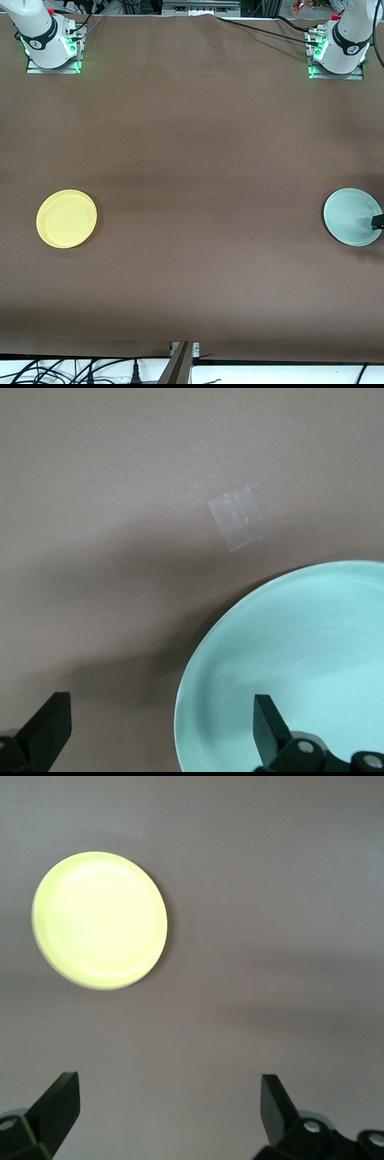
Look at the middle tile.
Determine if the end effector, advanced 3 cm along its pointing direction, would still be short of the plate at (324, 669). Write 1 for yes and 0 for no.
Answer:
0
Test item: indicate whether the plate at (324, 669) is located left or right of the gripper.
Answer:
Right
